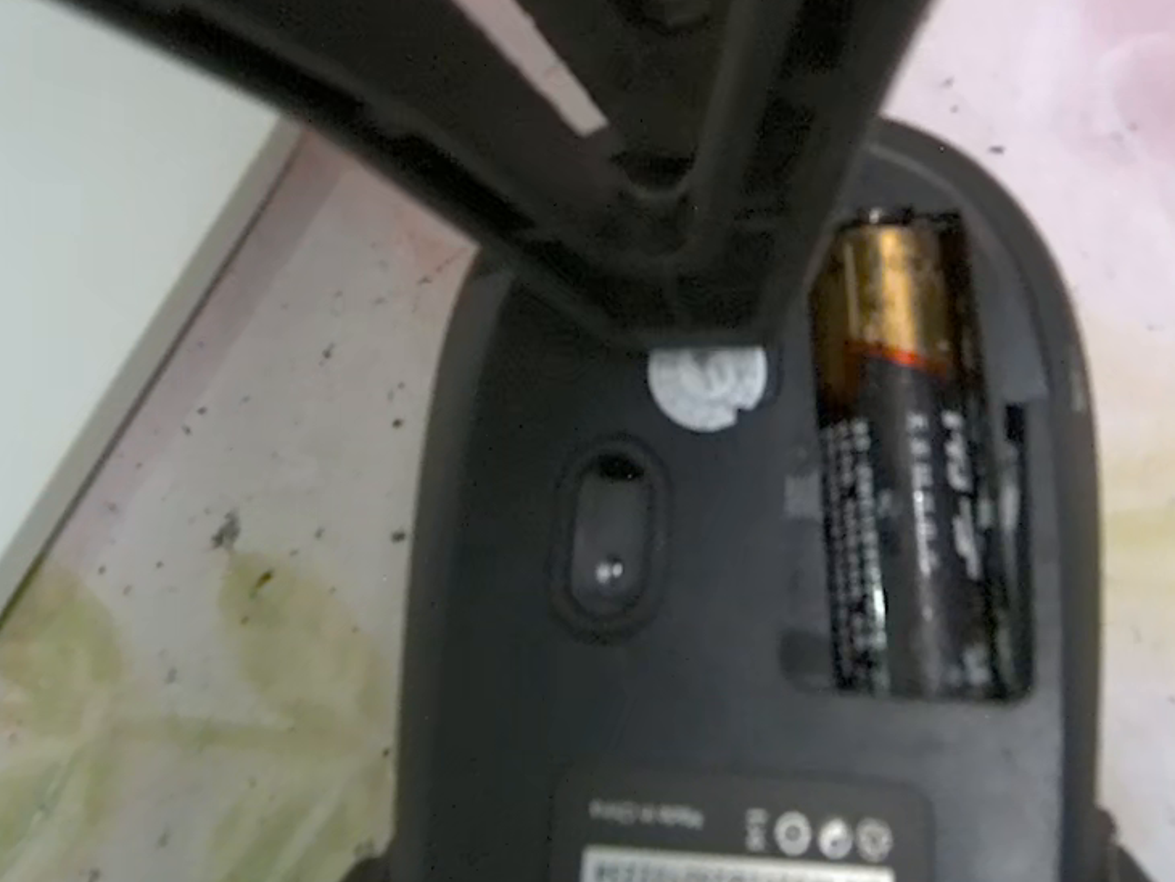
**Question:** Width of the battery located at (898, 388) please.
**Answer:** 0.014 meters

**Question:** From this vantage point, how far off is the battery located at (898, 388)?
(A) 0.094 meters (B) 0.193 meters
**Answer:** A

